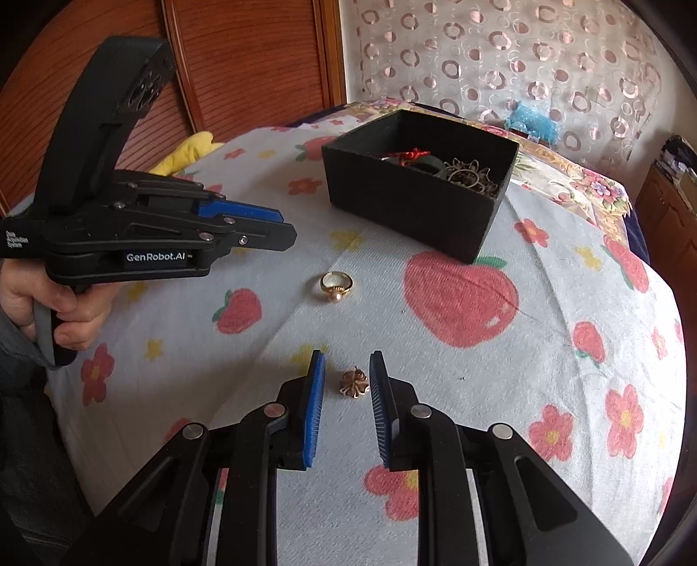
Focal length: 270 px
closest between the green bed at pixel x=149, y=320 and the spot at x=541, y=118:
Not in frame
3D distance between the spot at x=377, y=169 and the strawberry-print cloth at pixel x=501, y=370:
0.144m
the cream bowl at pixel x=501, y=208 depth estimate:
No cream bowl in view
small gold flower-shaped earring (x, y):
x=354, y=383
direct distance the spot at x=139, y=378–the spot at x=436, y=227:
0.230m
